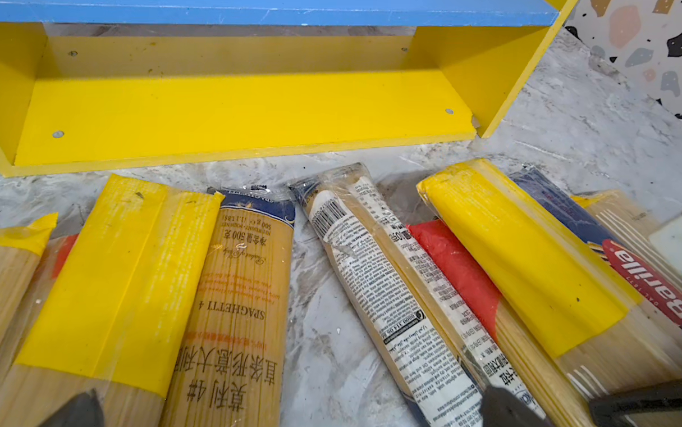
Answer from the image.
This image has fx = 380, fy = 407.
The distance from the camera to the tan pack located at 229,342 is 23.8 centimetres.
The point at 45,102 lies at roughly 33.7 centimetres from the camera.
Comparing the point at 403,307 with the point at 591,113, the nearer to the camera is the point at 403,307.
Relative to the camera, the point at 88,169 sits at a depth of 31.8 centimetres.
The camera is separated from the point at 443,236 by 33.3 centimetres.
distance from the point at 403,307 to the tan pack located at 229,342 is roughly 12.3 centimetres
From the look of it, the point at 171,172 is 34.1 centimetres from the camera.
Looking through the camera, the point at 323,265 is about 32.3 centimetres away.
